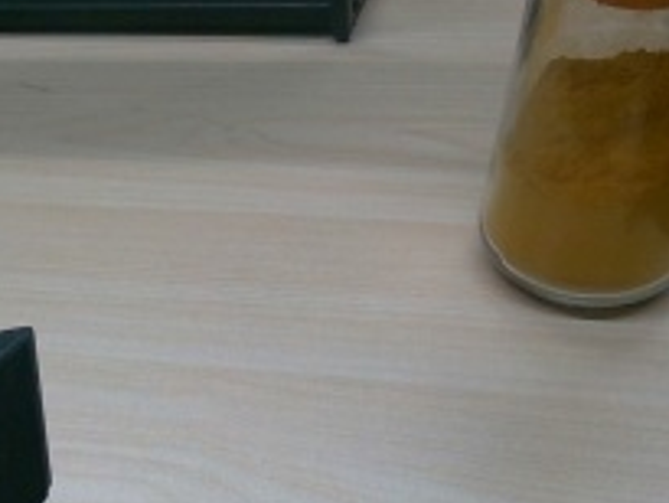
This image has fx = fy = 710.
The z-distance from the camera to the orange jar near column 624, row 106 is 16.7 cm.
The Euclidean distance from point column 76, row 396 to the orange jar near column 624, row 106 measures 15.2 cm.
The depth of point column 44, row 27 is 39.6 cm.
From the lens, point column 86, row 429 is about 17.2 cm away.
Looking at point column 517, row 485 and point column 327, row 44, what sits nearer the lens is point column 517, row 485.
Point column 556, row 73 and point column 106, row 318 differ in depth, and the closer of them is point column 556, row 73.
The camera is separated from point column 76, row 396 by 18.2 cm.
